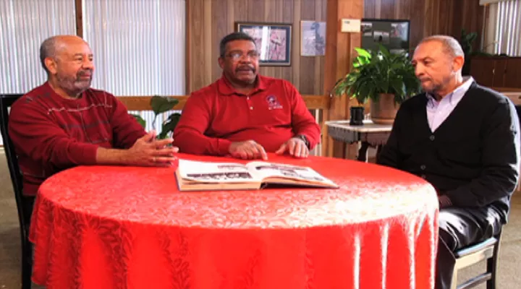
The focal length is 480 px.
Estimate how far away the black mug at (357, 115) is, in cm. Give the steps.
Opposite edges: (356, 105), (356, 125)
True size ≈ 13.9 cm
Size in pixels = 125 − 105 = 20 px
Distance = focal length × true size / size in pixels = 480 × 13.9 / 20 = 333.6 cm
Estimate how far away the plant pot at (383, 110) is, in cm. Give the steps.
Opposite edges: (385, 93), (385, 124)
True size ≈ 21.9 cm
Size in pixels = 124 − 93 = 31 px
Distance = focal length × true size / size in pixels = 480 × 21.9 / 31 = 339.1 cm
